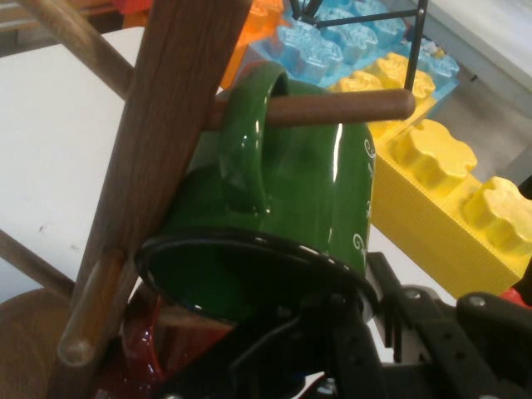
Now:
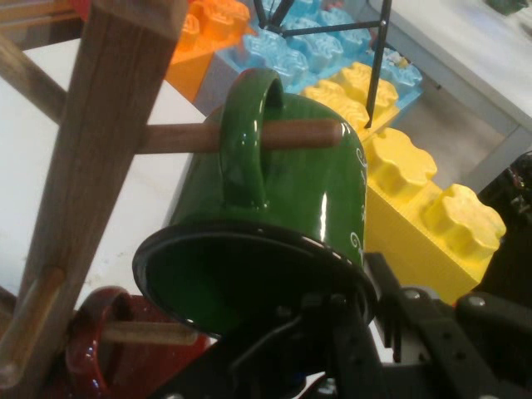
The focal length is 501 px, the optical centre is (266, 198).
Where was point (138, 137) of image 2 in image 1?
[206, 112]
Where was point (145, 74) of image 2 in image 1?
[217, 42]
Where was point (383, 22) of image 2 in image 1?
[421, 11]
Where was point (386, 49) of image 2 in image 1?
[422, 39]
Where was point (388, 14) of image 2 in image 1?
[426, 4]
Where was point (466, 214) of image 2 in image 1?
[508, 207]
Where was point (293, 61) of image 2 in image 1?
[327, 53]
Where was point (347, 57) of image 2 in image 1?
[381, 48]
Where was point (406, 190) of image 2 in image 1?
[445, 183]
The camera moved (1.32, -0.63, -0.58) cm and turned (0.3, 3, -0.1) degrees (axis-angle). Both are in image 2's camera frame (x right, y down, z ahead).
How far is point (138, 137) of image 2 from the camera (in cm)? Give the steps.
Same point in image 1: (206, 112)
Lens distortion: small
Without the rotation = (206, 112) rotated by (-0.3, -3, 0.1) degrees = (179, 114)
Shift in x = 179 - 138 = 41 px
Pixels from centre = 179 - 266 = -87 px
Depth = (focal length · move right - pixels from centre · move ahead) / shift = (501 · 1.32 - (-87) · (-0.58)) / 41 = (661.32 - 50.46) / 41 = 610.86 / 41 = 14.9 cm
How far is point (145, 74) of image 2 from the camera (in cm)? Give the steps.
Same point in image 1: (217, 42)
Lens distortion: small
Without the rotation = (217, 42) rotated by (-0.3, -3, 0.1) degrees = (191, 44)
Shift in x = 191 - 145 = 46 px
Pixels from centre = 191 - 266 = -75 px
Depth = (focal length · move right - pixels from centre · move ahead) / shift = (501 · 1.32 - (-75) · (-0.58)) / 46 = (661.32 - 43.5) / 46 = 617.82 / 46 = 13.4 cm
